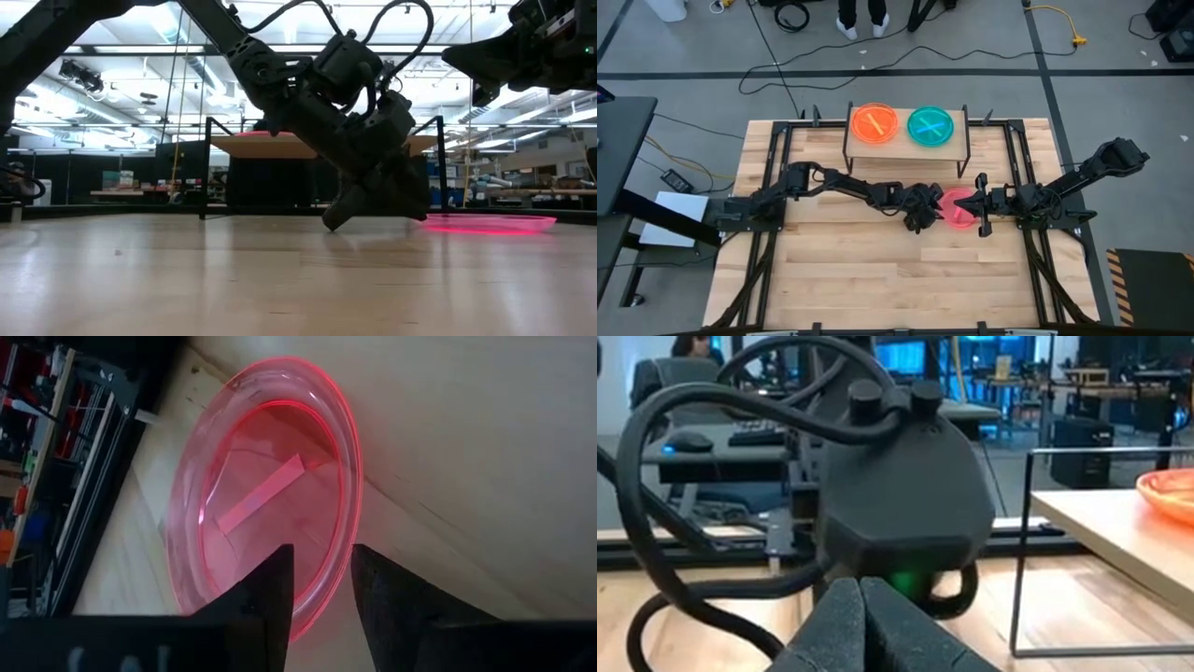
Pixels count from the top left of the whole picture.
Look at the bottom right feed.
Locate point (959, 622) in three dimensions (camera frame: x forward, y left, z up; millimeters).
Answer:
(569, -61, -116)

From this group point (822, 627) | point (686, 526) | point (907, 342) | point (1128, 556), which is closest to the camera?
point (822, 627)

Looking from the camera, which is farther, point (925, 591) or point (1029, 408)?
point (1029, 408)

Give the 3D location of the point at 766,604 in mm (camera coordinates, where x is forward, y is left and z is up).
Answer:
(586, 138, -108)

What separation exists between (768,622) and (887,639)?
1.616ft

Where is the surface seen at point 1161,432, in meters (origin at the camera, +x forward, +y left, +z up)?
(4.053, -1.753, 0.478)

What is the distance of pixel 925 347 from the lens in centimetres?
123.1

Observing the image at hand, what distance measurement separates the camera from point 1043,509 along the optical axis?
453 millimetres

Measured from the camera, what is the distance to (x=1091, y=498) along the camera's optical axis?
1.521 feet

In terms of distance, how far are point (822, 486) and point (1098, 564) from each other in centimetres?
59.6

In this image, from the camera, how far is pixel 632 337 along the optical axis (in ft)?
15.05

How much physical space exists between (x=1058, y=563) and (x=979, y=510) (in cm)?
55.4

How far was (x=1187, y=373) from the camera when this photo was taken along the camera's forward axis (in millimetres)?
3927

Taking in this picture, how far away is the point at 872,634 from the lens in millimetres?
85

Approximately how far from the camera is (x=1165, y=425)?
4017 millimetres

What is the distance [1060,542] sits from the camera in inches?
30.34

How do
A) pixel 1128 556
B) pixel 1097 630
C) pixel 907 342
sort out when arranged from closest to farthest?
pixel 1128 556
pixel 1097 630
pixel 907 342

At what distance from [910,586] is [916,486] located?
0.04m

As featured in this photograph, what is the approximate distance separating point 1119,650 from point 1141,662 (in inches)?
0.78

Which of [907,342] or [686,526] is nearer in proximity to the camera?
[686,526]

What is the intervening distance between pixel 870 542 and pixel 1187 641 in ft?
1.49

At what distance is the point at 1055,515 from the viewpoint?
43.2 centimetres
